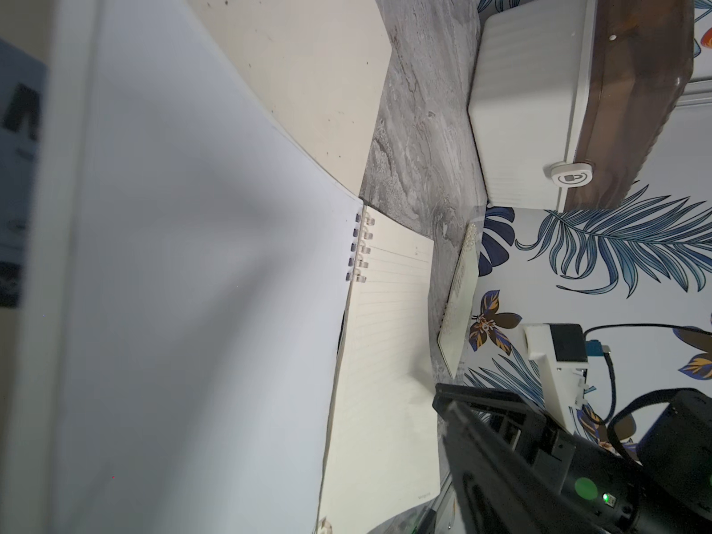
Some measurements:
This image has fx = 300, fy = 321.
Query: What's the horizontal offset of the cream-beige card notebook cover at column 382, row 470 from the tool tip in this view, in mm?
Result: right: 45
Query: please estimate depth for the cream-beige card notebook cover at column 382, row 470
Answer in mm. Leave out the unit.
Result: 291
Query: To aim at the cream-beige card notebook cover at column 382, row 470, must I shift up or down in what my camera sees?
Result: down
